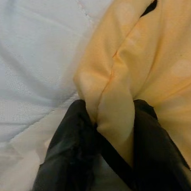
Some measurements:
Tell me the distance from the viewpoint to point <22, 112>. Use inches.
Point <22, 112> sits about 3.6 inches away.
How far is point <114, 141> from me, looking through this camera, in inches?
Somewhere near 2.6 inches.
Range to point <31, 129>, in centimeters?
About 9.1 centimeters from the camera.
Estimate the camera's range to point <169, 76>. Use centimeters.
Estimated at 8.9 centimeters.
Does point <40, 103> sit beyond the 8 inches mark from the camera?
no
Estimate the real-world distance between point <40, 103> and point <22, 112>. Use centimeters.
About 1.1 centimeters apart.
